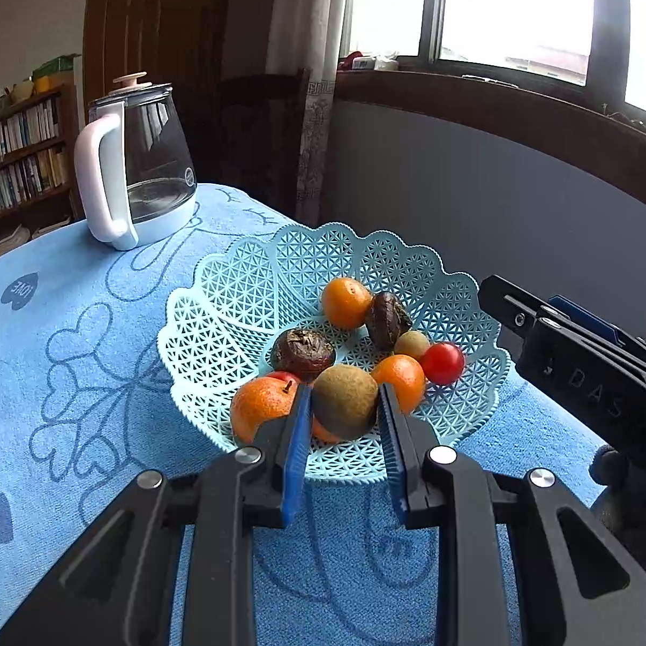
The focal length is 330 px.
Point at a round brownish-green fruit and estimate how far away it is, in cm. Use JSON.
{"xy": [343, 391], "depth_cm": 11.1}
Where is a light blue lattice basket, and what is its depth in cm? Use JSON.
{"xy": [260, 290], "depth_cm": 26.2}
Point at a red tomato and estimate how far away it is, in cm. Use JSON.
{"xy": [442, 365], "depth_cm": 19.6}
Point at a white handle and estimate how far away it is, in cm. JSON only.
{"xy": [102, 224], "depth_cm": 26.1}
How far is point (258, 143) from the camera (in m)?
1.16
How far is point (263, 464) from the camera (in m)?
0.07
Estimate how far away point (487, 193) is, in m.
0.65
